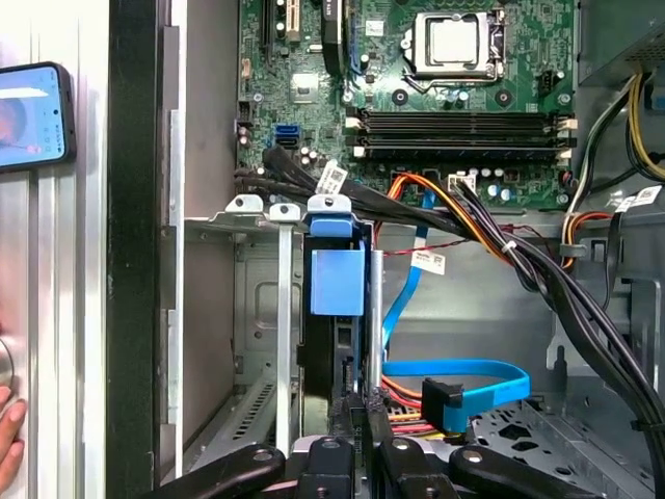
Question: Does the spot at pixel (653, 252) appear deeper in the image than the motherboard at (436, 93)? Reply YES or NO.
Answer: NO

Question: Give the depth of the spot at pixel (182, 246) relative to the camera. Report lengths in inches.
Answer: Its depth is about 6.2 in.

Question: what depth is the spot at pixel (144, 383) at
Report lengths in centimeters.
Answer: Somewhere near 15.2 cm.

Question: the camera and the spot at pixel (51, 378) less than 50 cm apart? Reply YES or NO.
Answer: YES

